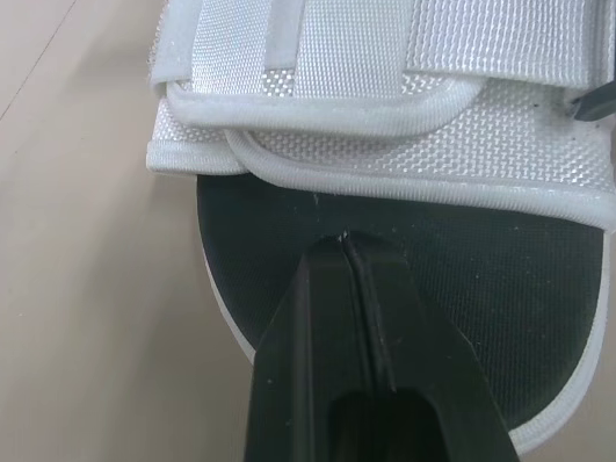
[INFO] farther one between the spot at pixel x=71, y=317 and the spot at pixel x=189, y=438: spot at pixel x=71, y=317
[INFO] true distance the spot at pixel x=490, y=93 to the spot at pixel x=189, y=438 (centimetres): 9.7
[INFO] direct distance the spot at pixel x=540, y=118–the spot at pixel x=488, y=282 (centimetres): 3.3
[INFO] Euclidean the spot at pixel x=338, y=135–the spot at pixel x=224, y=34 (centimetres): 3.1
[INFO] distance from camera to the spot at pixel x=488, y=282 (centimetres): 9.1
